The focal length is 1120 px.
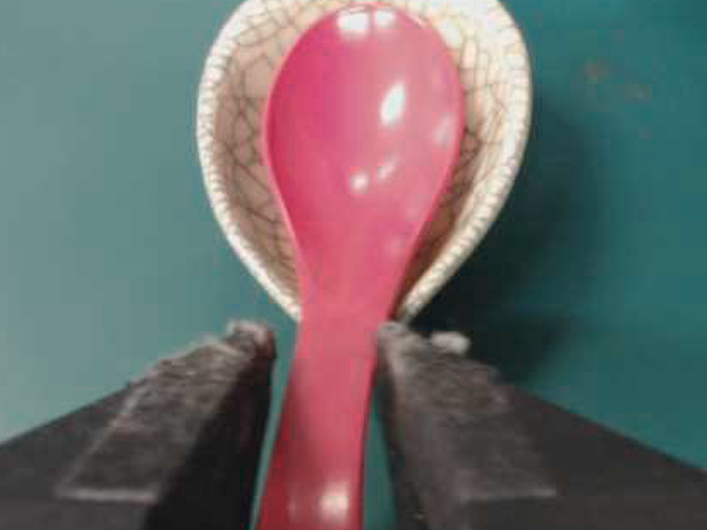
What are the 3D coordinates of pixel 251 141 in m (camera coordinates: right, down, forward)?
(-0.019, -0.023, 0.210)

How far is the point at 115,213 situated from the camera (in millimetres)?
228

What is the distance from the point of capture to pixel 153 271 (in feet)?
0.720

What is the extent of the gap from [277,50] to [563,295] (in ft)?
0.238

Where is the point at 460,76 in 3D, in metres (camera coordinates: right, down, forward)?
(0.020, -0.036, 0.214)

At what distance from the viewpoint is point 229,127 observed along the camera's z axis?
207mm

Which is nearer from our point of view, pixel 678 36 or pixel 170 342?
pixel 170 342

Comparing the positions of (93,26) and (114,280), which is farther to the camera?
(93,26)

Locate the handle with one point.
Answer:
(320, 342)

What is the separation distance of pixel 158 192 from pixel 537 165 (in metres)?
0.078

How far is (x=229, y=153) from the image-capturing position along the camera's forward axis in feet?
0.672

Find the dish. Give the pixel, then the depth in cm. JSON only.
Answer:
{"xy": [239, 83], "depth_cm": 21.2}

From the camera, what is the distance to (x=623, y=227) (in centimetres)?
21.9

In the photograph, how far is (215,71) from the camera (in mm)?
208

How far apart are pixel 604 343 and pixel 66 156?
0.388ft

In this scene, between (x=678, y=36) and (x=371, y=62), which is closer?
(x=371, y=62)

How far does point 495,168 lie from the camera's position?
196mm

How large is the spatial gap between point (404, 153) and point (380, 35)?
0.028m

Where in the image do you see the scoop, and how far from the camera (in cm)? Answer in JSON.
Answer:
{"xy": [359, 132], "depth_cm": 20.5}

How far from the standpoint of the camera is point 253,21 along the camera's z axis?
216 millimetres
